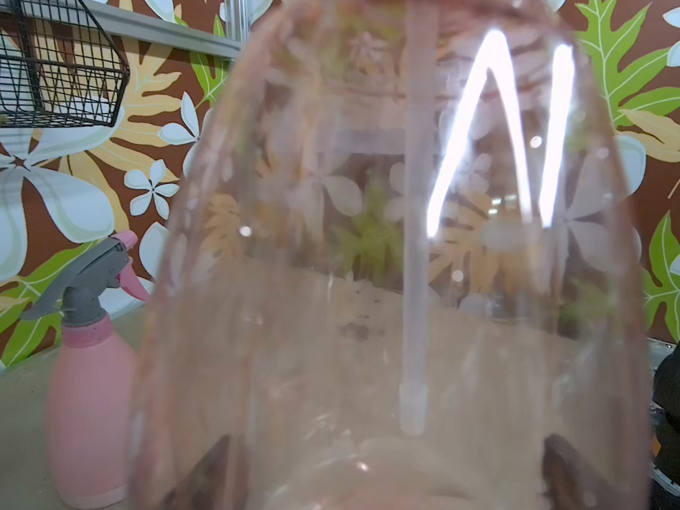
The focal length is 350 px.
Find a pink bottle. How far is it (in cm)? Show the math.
Pixel: (96, 362)
Endpoints: (77, 258), (120, 500)
Span in the image = √((120 − 77)² + (500 − 258)²) = 246 px
Real span ≈ 19.7 cm
Distance = focal length × real span / span in the image = 350 × 19.7 / 246 = 28.0 cm
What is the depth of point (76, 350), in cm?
26.9
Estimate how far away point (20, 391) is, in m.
0.396
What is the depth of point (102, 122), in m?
0.382
